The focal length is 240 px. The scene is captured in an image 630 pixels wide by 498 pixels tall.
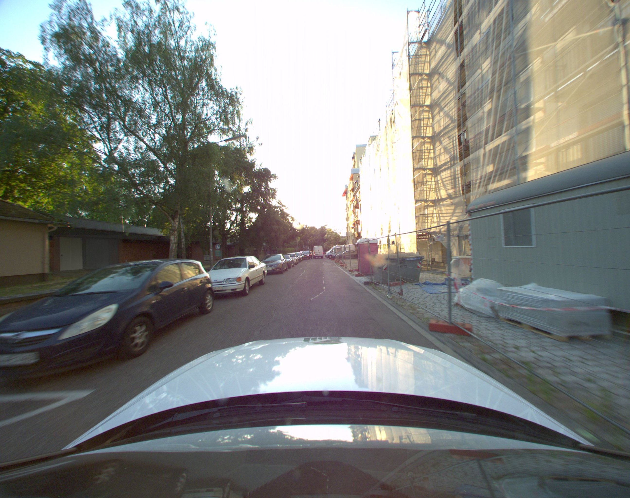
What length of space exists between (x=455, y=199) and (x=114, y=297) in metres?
16.9

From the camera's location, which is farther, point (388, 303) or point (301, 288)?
point (301, 288)

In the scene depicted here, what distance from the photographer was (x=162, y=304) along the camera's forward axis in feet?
13.9

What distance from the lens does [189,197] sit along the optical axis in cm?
1233

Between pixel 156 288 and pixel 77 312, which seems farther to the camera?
pixel 156 288

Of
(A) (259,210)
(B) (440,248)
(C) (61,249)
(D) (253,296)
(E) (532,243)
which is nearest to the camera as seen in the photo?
(E) (532,243)

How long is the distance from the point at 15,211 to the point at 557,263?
21.0 meters

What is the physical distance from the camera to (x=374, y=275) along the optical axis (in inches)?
483

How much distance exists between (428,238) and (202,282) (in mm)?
16633

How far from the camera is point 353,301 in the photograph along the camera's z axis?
7.04 meters

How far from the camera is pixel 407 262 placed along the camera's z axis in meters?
10.2

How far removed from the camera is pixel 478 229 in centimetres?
637

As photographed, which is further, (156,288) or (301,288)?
(301,288)

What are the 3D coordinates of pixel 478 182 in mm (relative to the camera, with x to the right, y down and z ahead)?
(7562, -3047, 11171)

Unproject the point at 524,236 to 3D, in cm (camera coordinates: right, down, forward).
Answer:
(435, -22, 499)

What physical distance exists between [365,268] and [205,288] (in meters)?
10.1

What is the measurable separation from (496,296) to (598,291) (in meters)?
1.37

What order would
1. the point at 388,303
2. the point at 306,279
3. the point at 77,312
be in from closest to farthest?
1. the point at 77,312
2. the point at 388,303
3. the point at 306,279

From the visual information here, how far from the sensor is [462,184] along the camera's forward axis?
39.7ft

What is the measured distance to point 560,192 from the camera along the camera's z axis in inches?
168

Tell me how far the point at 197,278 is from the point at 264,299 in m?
2.33

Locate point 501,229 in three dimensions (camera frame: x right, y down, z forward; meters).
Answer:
(4.32, -0.43, 5.58)

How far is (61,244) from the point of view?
19.1 m
